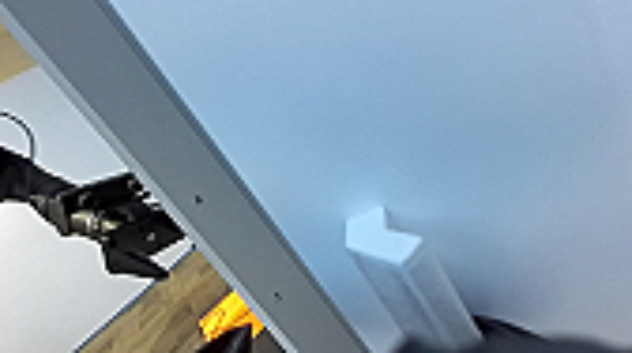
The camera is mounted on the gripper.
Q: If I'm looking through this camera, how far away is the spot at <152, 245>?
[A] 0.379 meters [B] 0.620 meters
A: A
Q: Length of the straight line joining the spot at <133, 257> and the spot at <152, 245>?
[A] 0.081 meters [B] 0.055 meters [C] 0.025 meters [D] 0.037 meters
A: C
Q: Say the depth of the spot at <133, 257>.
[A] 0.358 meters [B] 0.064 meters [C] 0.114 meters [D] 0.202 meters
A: A
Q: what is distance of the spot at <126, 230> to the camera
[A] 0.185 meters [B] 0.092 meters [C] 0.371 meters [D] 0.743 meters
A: C
